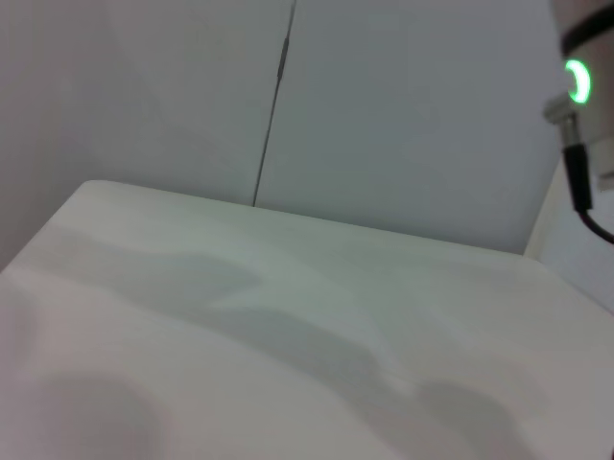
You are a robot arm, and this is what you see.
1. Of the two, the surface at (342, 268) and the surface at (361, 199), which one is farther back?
The surface at (361, 199)
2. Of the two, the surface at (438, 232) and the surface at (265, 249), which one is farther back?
The surface at (438, 232)
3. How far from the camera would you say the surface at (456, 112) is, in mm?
727 mm
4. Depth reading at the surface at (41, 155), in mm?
668 mm
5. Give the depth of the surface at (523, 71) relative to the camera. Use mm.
721 mm
